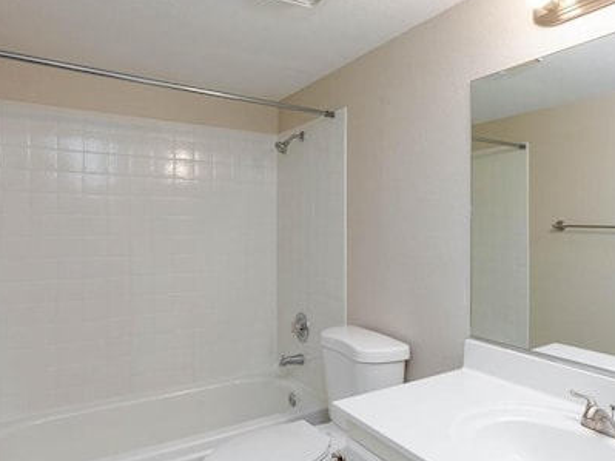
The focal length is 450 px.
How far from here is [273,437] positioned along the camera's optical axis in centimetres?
185

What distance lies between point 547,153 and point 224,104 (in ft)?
6.99

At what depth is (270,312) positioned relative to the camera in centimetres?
309

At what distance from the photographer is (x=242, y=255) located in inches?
119

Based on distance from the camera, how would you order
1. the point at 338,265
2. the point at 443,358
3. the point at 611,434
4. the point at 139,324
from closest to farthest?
the point at 611,434
the point at 443,358
the point at 338,265
the point at 139,324

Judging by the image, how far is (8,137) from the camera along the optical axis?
2.48 metres

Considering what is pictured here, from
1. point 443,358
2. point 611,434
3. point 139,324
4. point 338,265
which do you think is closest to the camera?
point 611,434

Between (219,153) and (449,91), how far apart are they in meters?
1.72

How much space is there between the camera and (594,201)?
1.20 metres

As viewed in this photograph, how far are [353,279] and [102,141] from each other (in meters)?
1.59

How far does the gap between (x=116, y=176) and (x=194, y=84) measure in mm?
688

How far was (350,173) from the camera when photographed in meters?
2.23

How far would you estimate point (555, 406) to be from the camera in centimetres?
116

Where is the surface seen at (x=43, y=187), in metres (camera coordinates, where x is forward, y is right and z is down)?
(2.54, -1.32, -0.22)

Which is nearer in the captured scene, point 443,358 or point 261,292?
point 443,358

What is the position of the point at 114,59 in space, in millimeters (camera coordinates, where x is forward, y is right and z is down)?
(2375, -920, -841)

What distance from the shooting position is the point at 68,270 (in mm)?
2603

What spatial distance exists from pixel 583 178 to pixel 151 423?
251cm

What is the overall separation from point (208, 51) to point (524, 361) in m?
1.90

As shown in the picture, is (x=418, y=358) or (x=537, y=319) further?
(x=418, y=358)

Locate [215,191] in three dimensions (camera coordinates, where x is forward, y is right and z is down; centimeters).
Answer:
(294, -55, -24)

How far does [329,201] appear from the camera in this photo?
7.99 ft

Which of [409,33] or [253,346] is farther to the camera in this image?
[253,346]
